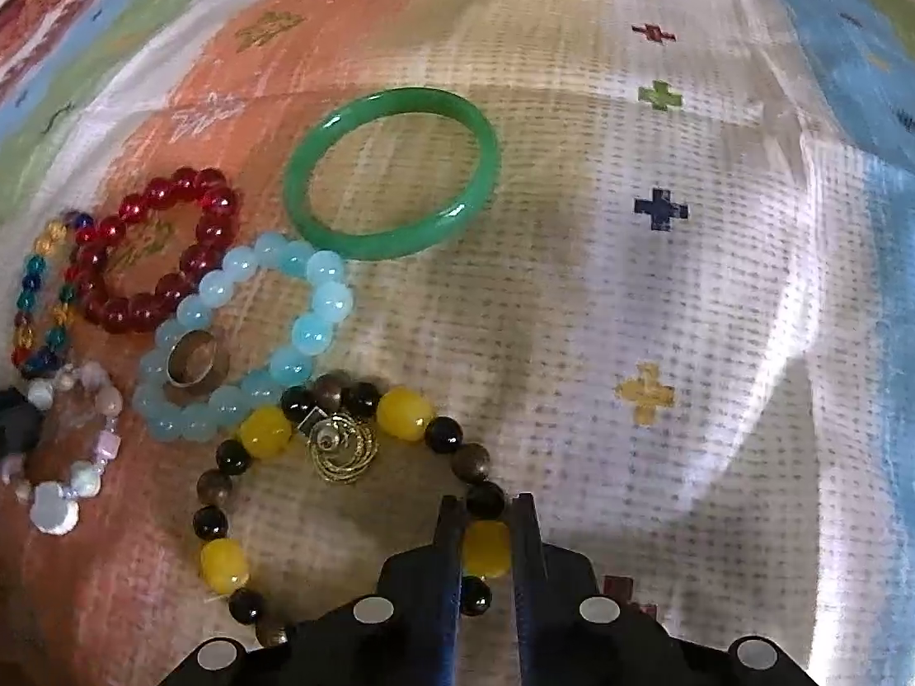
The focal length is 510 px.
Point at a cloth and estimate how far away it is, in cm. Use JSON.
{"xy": [795, 310], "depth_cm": 12.9}
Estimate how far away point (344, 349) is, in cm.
13.3
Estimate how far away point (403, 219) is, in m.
0.146
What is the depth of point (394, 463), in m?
0.123
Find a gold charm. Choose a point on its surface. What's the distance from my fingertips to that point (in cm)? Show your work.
Where the fingertips would meet: at (498, 535), depth ≈ 12.9 cm
Gold charm: at (342, 444), depth ≈ 12.3 cm
Forward = object depth - fingertip depth = 12.3 - 12.9 = -0.6 cm
Right of the fingertips ≈ -3.9 cm
Down from the fingertips ≈ -2.4 cm
Straight-line distance = √(forward² + right² + down²) = √((-0.6)² + (-3.9)² + (-2.4)²) = 4.6 cm
